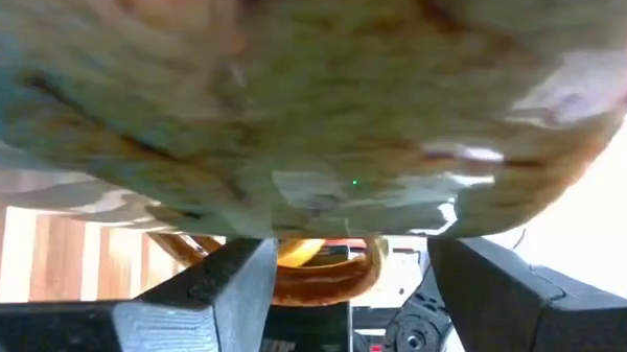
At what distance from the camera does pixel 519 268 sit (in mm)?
69

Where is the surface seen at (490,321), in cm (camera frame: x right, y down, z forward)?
(3.9, 3.2, 7.2)

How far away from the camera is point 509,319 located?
0.066 m

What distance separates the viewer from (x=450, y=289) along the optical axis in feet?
0.291

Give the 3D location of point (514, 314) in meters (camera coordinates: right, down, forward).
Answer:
(0.039, 0.027, 0.064)

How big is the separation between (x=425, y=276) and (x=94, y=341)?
1.195 feet

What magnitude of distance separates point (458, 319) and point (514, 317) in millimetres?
24

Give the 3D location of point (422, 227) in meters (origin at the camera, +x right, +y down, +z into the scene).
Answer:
(0.026, 0.012, 0.078)

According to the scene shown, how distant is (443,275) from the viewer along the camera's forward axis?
0.093 m

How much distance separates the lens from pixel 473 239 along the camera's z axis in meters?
0.085

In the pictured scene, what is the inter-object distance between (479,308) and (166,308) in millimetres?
67

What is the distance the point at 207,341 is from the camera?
56 mm

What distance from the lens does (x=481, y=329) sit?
2.98 inches

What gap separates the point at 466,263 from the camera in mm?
81

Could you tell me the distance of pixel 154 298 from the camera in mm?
59

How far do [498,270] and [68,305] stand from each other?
0.073 metres

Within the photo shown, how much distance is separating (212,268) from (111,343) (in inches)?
1.39
